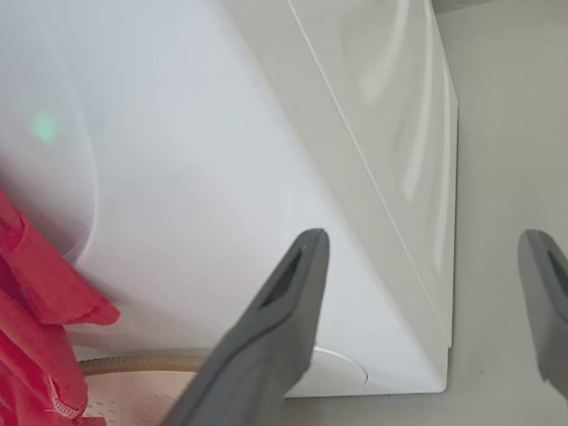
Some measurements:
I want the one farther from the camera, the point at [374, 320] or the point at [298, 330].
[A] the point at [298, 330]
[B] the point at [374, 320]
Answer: B
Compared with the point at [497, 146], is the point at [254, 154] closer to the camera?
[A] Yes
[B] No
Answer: A
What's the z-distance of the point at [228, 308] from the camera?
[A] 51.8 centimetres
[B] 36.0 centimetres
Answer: B
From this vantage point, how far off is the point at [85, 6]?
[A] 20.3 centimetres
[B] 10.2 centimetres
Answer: A
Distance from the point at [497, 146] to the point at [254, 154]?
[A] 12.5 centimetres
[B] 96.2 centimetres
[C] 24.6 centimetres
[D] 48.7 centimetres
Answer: D
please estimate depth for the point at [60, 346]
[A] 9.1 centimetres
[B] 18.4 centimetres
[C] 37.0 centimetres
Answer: C
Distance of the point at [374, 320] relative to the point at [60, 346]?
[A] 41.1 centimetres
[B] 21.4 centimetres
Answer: B
